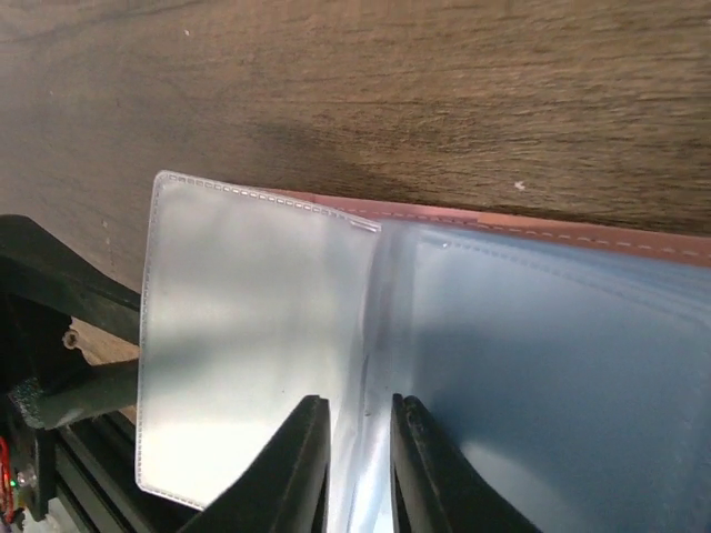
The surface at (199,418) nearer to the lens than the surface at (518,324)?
no
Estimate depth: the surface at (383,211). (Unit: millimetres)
102 millimetres
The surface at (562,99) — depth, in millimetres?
78 millimetres
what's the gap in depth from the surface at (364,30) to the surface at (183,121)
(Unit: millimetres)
53 millimetres
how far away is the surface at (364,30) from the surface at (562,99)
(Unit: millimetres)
51 millimetres
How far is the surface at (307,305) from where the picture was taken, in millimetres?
104 millimetres
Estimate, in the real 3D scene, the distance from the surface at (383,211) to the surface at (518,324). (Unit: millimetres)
39 millimetres
